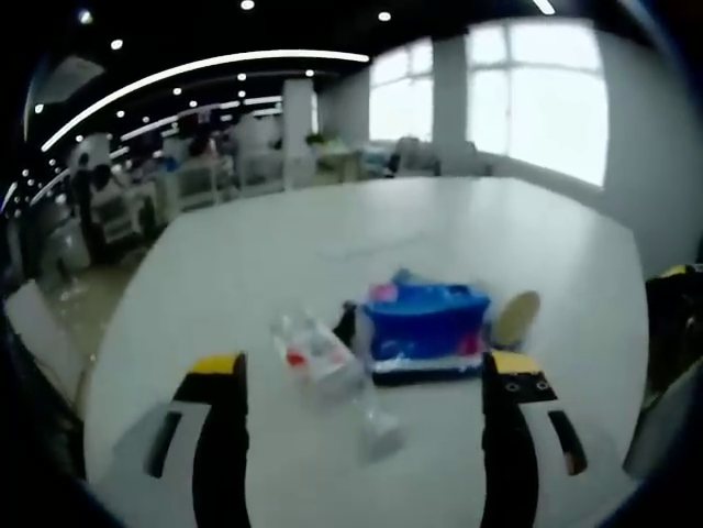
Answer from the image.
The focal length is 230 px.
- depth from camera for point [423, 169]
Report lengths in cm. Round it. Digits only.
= 231
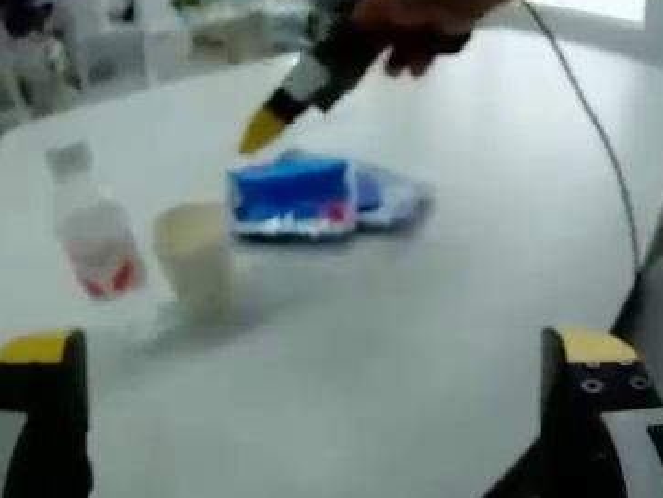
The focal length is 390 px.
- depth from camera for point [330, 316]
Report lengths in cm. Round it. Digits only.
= 33
